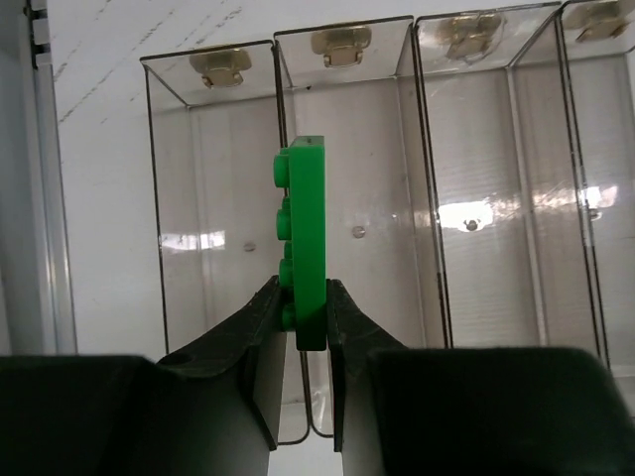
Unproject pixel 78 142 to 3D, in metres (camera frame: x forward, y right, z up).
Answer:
(0.292, -0.183, 0.077)

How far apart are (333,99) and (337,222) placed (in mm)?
89

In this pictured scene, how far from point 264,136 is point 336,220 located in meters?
0.081

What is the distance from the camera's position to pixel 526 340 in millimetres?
261

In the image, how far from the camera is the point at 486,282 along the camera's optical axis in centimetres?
26.5

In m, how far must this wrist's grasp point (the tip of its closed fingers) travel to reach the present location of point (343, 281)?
0.125

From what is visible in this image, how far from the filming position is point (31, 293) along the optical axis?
34.2cm

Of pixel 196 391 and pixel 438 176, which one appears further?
pixel 438 176

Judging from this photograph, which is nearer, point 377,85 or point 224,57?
point 224,57

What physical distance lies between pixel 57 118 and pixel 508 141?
33.6 cm

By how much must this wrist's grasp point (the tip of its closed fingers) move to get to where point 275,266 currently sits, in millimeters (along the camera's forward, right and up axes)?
(126, -26, 0)

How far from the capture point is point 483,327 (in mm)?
264

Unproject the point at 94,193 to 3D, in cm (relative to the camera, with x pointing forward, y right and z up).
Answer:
(28.9, -16.9, 3.7)

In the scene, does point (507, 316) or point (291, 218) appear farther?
point (507, 316)

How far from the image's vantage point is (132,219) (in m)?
0.286

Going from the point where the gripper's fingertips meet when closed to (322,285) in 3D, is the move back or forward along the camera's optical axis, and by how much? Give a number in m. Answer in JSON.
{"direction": "back", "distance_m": 0.034}

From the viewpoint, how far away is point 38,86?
31.0 cm

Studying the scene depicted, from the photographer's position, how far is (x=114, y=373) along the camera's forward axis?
33mm

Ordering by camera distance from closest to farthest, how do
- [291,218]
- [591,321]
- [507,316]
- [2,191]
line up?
1. [291,218]
2. [591,321]
3. [507,316]
4. [2,191]

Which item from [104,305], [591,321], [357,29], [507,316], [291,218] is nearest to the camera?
[291,218]

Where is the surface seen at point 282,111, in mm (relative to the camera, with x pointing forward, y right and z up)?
(220, -22, 75)

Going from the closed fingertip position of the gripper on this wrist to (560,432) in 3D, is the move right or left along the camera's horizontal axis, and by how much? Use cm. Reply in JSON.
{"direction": "right", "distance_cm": 2.4}

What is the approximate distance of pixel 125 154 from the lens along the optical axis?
28.9 centimetres

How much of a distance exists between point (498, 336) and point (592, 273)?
0.261 feet

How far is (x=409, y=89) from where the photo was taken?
0.830 ft

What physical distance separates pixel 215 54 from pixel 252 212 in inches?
4.10

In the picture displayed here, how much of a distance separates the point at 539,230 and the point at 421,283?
0.289ft
